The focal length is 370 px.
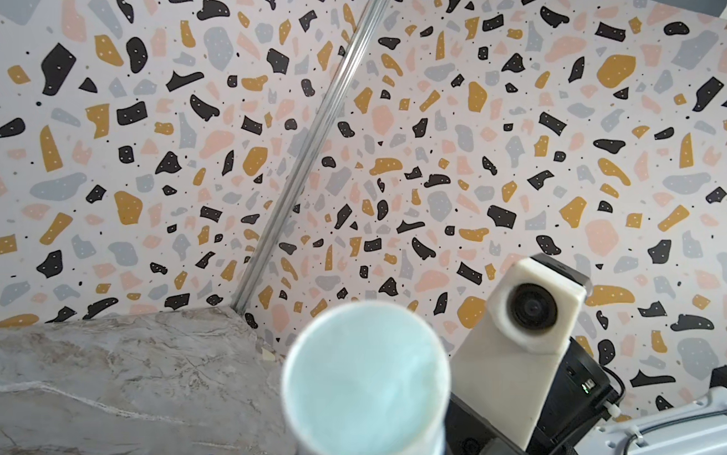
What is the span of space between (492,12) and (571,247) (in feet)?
1.549

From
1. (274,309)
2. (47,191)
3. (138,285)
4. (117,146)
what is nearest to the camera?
(47,191)

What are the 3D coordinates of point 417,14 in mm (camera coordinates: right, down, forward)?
(120, -428, 836)

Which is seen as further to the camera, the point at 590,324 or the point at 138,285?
the point at 138,285

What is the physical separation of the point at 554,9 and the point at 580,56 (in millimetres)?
104

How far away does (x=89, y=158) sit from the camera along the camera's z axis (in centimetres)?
55.5

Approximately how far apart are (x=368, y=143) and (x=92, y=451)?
26.81 inches

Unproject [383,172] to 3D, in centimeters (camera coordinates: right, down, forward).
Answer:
(4.6, -10.9, 83.9)

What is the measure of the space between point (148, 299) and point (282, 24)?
0.546m

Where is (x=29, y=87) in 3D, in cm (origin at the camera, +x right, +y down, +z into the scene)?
(-39.7, -15.5, 47.3)

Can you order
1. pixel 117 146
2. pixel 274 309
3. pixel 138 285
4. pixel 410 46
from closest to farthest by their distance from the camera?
pixel 117 146
pixel 138 285
pixel 410 46
pixel 274 309

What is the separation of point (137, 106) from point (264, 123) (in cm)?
24.0

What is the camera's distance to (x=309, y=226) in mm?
896

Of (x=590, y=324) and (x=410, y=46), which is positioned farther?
(x=410, y=46)

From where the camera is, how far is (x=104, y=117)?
0.547m

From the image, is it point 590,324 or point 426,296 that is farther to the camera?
point 426,296

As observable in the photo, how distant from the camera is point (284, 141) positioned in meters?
0.836

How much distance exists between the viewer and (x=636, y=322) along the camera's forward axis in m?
0.620

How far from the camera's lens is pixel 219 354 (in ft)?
2.317

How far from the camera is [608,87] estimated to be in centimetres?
69.0

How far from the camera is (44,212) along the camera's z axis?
1.771 ft

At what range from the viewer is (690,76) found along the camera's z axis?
2.105 feet

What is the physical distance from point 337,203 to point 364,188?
0.233ft
